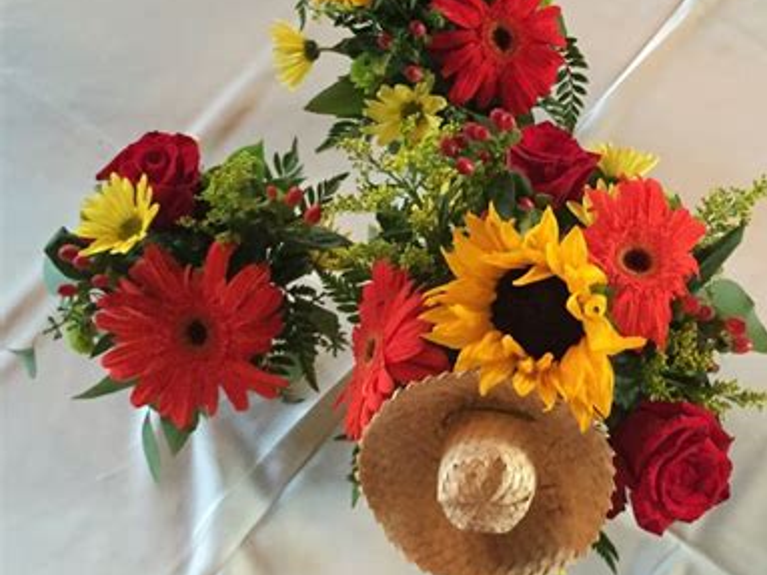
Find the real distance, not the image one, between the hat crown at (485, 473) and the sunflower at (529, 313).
about 0.086 metres
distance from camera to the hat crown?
about 0.639 metres
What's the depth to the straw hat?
about 0.638 metres
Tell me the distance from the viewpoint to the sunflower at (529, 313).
about 0.679 metres
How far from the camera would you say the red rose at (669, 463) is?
about 0.736 metres
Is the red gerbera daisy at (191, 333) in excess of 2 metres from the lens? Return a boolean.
false
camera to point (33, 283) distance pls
about 1.022 metres
